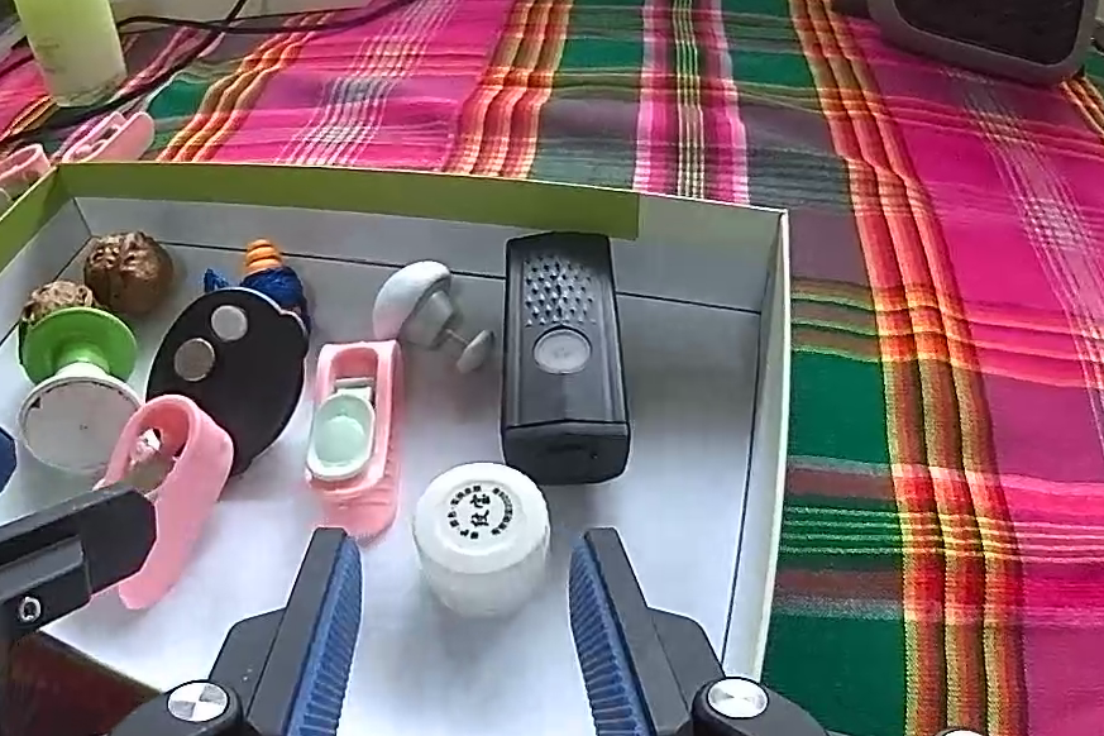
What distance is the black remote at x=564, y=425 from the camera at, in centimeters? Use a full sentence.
The camera sees the black remote at x=564, y=425 at a depth of 16.0 cm.

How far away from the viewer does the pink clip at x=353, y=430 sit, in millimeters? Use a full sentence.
The pink clip at x=353, y=430 is at a depth of 166 mm.

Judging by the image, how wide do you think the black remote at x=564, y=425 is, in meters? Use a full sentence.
A grasp on the black remote at x=564, y=425 requires a jaw opening of about 0.026 m.

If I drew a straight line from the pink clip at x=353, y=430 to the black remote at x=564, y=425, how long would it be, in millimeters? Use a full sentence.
distance from the pink clip at x=353, y=430 to the black remote at x=564, y=425 is roughly 45 mm

